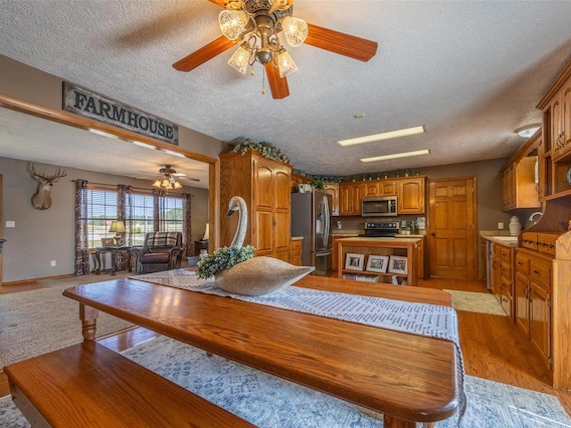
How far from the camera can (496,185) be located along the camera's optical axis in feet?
16.2

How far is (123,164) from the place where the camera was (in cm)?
528

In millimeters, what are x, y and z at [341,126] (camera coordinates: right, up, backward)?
(659, 1035, -3159)

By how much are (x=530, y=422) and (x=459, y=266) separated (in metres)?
4.24

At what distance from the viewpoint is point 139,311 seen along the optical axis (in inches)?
40.0

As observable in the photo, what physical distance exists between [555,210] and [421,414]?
9.14 feet

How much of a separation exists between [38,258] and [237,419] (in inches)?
242

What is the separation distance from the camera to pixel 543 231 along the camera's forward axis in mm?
2258

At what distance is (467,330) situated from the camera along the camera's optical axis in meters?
2.67

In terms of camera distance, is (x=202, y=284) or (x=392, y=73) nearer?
(x=202, y=284)

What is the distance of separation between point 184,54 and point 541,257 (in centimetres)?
293

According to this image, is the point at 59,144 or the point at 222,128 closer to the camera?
the point at 222,128

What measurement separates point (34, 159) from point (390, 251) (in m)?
6.26

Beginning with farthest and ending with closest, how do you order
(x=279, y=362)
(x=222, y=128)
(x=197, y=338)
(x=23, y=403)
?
(x=222, y=128)
(x=23, y=403)
(x=197, y=338)
(x=279, y=362)

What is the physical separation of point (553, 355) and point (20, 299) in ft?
18.9

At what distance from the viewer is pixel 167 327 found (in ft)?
2.88

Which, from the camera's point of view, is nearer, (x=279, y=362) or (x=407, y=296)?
(x=279, y=362)

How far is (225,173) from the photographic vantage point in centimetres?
366

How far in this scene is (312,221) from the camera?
483 centimetres

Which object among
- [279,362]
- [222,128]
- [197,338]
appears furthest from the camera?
[222,128]

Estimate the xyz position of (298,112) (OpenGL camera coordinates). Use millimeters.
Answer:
(130, 1049, -2761)

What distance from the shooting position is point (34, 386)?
3.47 ft

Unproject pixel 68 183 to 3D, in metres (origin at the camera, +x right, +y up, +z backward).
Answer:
(-4.45, 0.63, -5.55)
